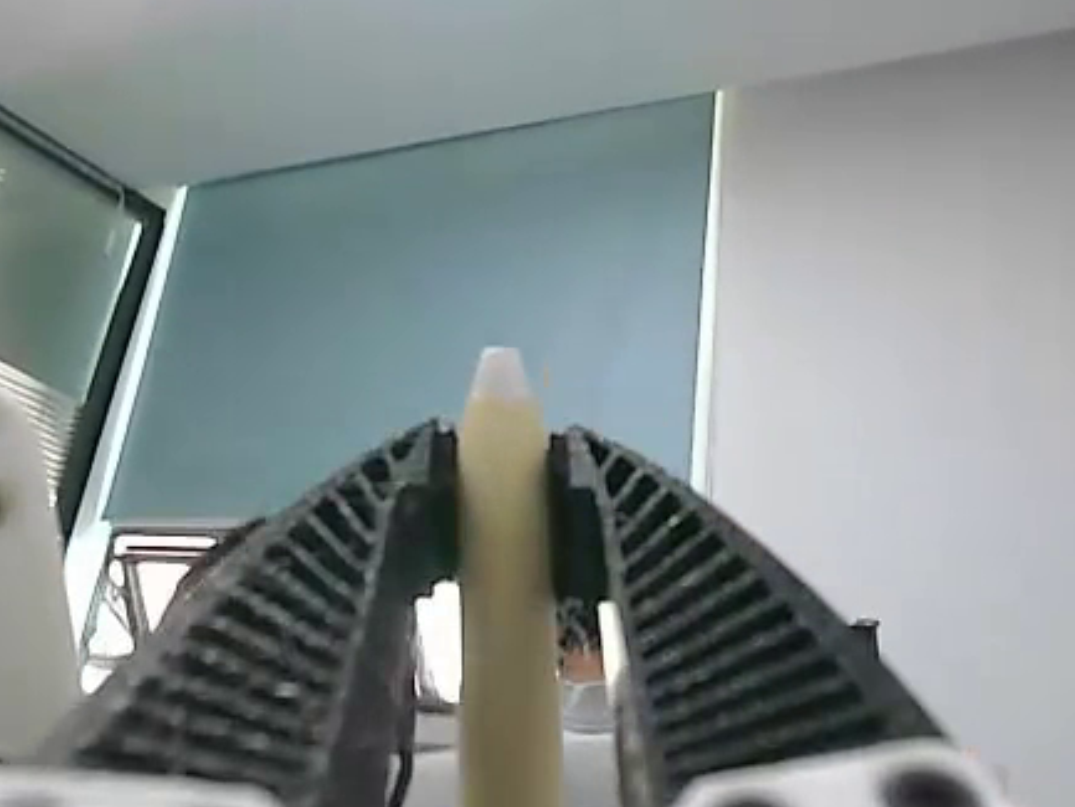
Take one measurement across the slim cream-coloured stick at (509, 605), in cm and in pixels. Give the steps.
Physical size ≈ 1.1 cm
Edge pixels: (460, 605), (552, 605)
Apparent size = 552 - 460 = 92 px
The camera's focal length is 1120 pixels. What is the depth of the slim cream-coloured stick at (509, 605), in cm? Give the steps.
Depth = focal length * physical size / apparent size = 1120 * 1.1 / 92 = 13.4 cm
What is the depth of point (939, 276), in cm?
253.6
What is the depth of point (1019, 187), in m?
2.529
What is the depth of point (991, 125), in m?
2.625
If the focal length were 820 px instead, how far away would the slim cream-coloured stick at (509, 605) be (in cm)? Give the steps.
Depth = focal length * physical size / apparent size = 820 * 1.1 / 92 = 9.8 cm
